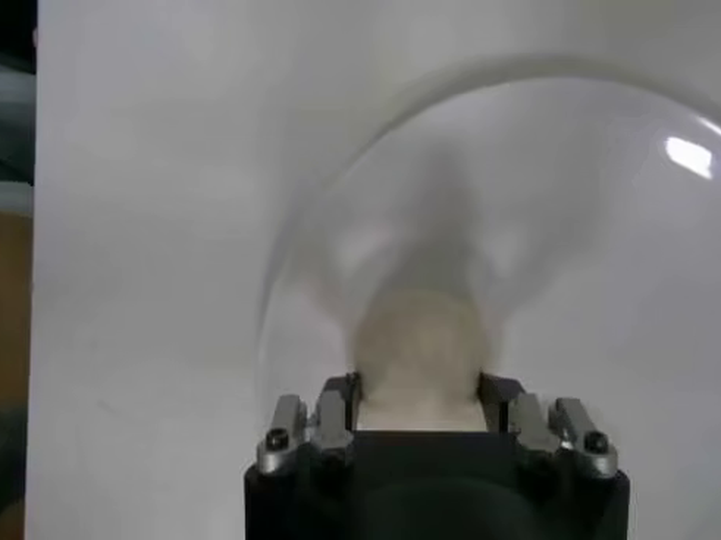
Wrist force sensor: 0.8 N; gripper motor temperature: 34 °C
Distance from pixel (x=329, y=191) to the plate at (x=627, y=263)? A rough figure will do. Write numbers in words.
seventeen centimetres
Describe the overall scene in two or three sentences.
A wrist camera looks down at a white surface with a round, glossy white dish on it. A dark gripper reaches in from the bottom edge, with a pale, rounded object between its fingers. A strip of darker, cluttered background shows along the left edge.
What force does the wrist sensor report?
0.8 N
How much distance separates the camera from pixel (x=604, y=69)? A rough figure will do. Write numbers in words.
twenty-six centimetres
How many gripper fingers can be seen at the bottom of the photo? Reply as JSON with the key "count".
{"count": 2}
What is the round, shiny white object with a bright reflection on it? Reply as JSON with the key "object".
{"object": "plate"}
Please tell me the depth of the plate at (x=627, y=263) as seen from the camera. A rough figure will do. Write numbers in words.
twenty-six centimetres
